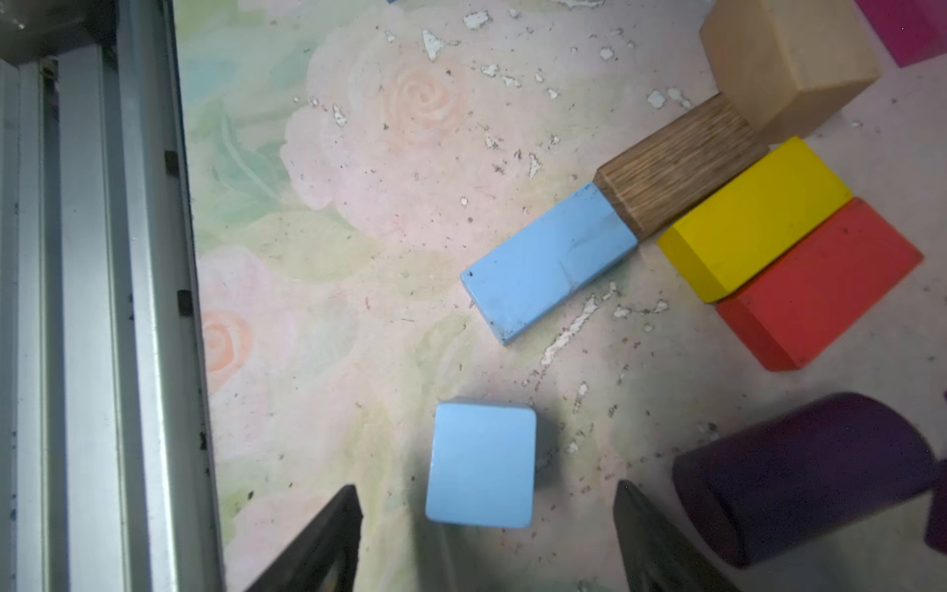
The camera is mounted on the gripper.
Starting at the yellow rectangular brick at (757, 216) in the picture, which direction, right or left, leads horizontally to the blue cube at (485, 434)?
=> Left
In pixel coordinates with the origin at the top-left and y increasing downward, which has the smaller y value: the yellow rectangular brick at (757, 216) or the blue cube at (485, 434)?
=> The yellow rectangular brick
Which way in the image would the blue cube at (485, 434) need to slide to cover the purple wooden cylinder at (836, 461), right or left?
=> Right
Held up as a printed transparency and seen from its reverse side, which side of the purple wooden cylinder at (836, 461) would the blue brick at (577, 241) be on, right or left?
=> Right
Split the photo with one vertical cut so the blue brick at (577, 241) and the yellow rectangular brick at (757, 216) land in different parts: is the blue brick at (577, 241) in the right or left part?
=> Left
